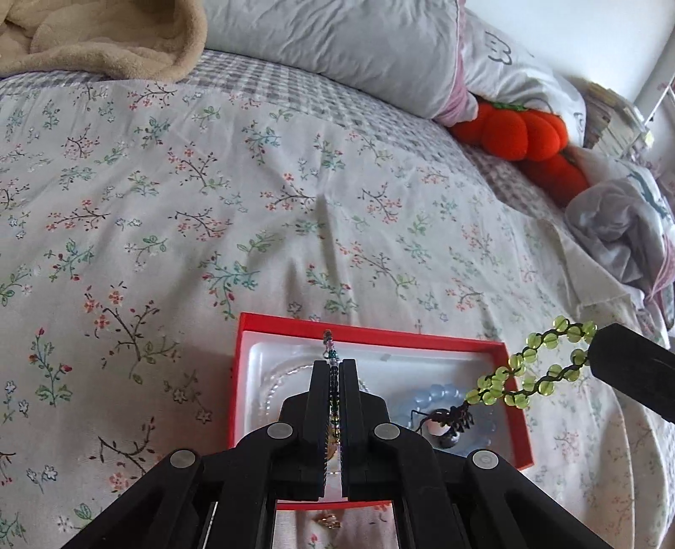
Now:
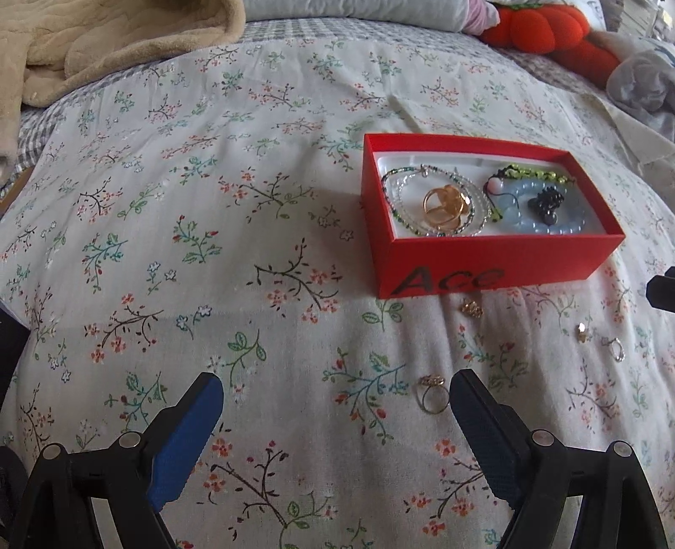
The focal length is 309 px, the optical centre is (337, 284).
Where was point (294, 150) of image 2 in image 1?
[177, 267]
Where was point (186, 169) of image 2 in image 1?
[60, 258]
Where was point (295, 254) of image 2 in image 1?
[141, 435]
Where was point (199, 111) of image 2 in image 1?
[112, 159]
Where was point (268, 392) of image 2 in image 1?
out of view
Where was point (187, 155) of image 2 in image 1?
[68, 234]
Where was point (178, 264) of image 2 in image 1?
[31, 395]
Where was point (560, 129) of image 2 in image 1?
[503, 262]
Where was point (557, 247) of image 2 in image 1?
hidden
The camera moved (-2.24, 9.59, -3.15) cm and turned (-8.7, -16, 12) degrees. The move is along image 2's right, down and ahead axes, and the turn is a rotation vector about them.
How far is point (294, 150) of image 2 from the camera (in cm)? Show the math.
In image 1: (177, 267)
Lens distortion: too large to triangulate
Depth by eye ≈ 26.1 cm
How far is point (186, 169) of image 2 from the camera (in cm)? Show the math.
In image 1: (60, 258)
Lens distortion: too large to triangulate
Depth by eye ≈ 24.4 cm
